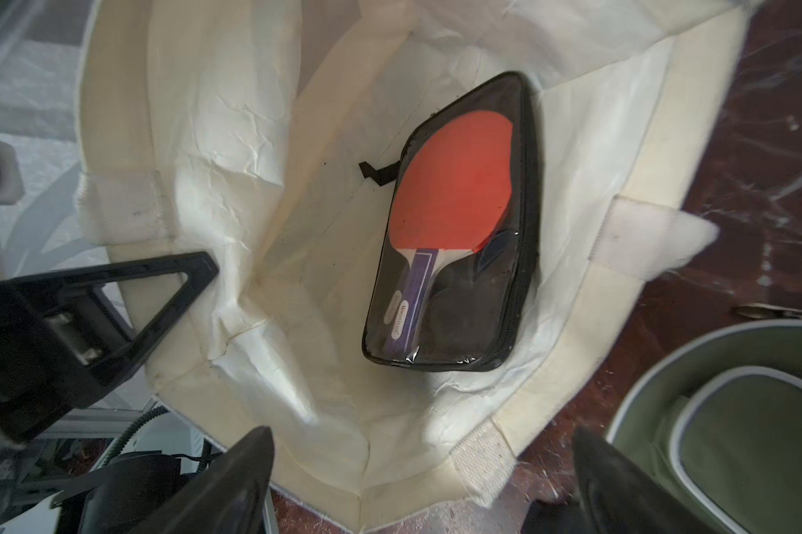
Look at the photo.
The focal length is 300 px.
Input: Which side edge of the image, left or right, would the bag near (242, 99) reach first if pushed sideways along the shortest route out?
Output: left
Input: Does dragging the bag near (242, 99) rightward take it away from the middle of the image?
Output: no
